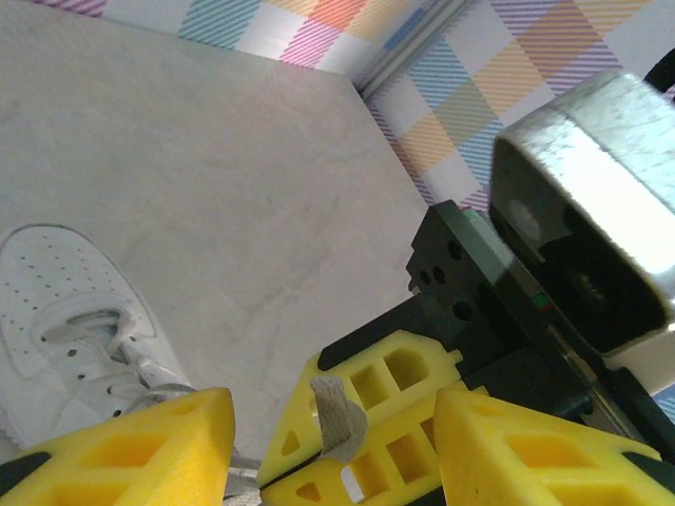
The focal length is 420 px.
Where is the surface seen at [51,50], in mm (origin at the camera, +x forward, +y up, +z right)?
(366, 182, -250)

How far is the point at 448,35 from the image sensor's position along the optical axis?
0.74m

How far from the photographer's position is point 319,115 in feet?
2.08

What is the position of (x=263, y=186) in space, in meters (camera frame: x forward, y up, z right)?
(0.468, 0.077, -0.077)

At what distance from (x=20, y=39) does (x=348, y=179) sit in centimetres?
39.0

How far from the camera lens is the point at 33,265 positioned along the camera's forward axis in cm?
22.2

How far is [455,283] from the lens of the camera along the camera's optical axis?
0.445ft

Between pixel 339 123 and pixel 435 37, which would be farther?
pixel 435 37

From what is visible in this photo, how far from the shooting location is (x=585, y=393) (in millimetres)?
107

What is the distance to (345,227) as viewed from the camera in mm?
537

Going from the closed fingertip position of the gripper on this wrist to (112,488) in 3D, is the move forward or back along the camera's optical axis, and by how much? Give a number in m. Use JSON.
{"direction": "back", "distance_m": 0.035}

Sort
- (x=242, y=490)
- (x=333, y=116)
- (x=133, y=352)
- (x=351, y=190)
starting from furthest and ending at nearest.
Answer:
1. (x=333, y=116)
2. (x=351, y=190)
3. (x=133, y=352)
4. (x=242, y=490)

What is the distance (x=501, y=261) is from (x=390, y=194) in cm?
55.0

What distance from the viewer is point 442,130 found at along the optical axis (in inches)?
30.59

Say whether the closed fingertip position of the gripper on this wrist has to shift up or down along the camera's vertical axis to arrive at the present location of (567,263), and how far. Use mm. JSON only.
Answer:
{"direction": "up", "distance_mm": 33}

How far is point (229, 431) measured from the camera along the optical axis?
0.297 ft

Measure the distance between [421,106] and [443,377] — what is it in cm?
76.5

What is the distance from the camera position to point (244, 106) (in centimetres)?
51.8

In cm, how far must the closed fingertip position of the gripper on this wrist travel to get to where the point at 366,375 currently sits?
2.8

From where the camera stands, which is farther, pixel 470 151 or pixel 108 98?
pixel 470 151

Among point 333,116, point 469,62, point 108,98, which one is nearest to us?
point 108,98

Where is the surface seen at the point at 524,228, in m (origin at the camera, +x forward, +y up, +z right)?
(0.089, 0.006, 0.042)

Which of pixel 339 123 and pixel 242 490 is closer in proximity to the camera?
pixel 242 490

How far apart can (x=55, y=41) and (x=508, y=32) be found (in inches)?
25.56

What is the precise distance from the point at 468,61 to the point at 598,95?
75.4 cm

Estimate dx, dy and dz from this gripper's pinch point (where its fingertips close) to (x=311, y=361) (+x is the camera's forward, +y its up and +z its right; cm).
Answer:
(2.9, 0.4, -0.7)

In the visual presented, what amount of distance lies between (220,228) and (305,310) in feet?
0.38
